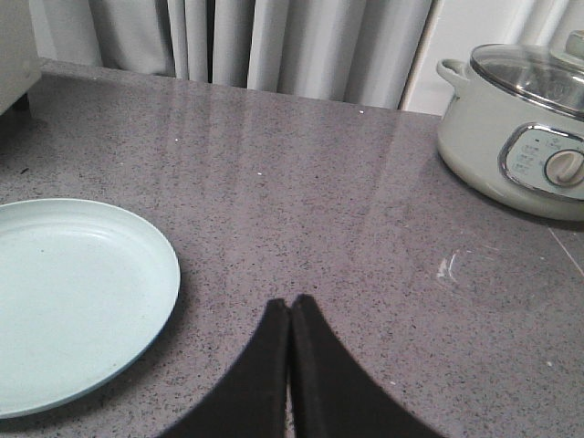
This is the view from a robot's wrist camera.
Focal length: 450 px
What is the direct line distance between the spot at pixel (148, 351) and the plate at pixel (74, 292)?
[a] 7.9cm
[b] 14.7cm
a
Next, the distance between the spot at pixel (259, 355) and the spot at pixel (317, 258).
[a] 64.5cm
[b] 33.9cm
b
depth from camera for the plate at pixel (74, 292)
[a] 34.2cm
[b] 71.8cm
a
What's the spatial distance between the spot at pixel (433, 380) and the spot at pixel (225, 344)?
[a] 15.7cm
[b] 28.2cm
a
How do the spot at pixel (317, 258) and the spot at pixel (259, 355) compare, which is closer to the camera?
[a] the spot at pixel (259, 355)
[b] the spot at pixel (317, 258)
a
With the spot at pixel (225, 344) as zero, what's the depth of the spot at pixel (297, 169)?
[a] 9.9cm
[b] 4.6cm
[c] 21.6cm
c
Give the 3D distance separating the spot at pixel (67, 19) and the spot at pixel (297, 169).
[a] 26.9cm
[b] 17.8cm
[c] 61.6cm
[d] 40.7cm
d
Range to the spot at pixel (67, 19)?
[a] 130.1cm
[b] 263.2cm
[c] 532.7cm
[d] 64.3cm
d
